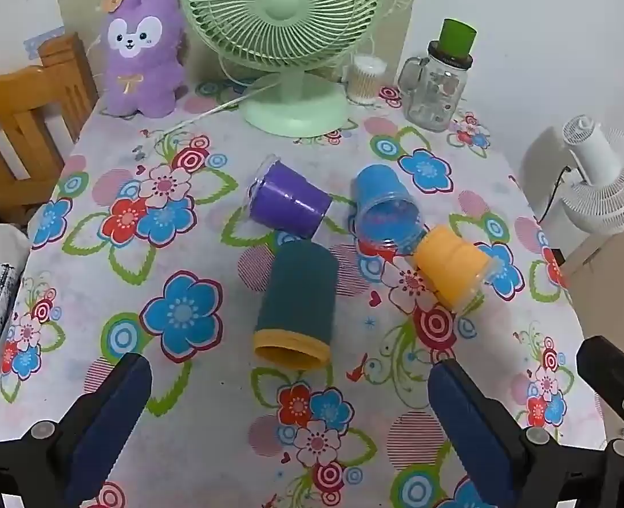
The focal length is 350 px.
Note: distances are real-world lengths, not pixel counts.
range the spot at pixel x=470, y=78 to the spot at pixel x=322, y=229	505 mm.
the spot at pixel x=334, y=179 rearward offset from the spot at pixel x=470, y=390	364 mm.
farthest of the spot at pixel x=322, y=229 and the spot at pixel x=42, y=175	The spot at pixel x=42, y=175.
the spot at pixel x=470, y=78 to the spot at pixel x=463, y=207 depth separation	153 mm.
